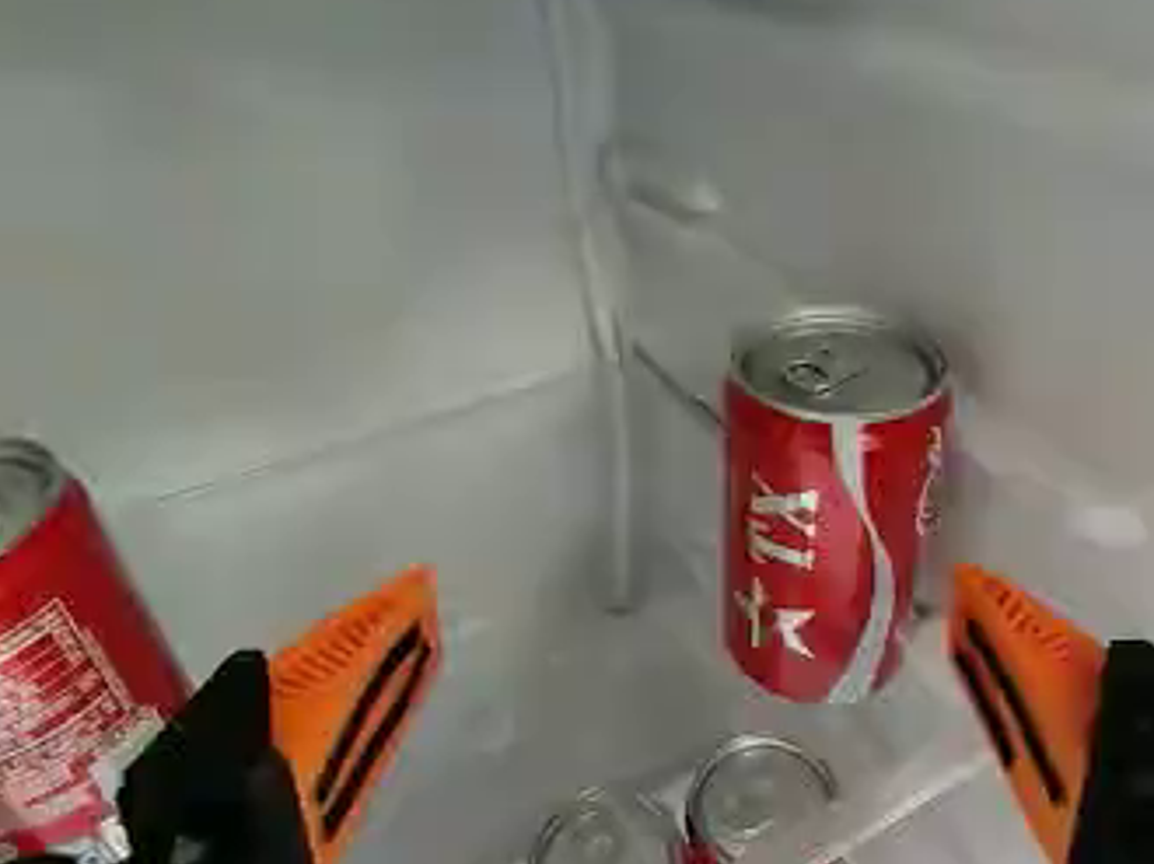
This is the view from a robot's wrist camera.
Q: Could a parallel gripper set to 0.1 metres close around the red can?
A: Yep
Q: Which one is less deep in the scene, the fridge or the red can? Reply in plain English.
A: Of the fridge and the red can, the shallower in depth is the red can.
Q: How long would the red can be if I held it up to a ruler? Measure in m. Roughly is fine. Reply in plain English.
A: The longest visible dimension of the red can is 0.11 metres.
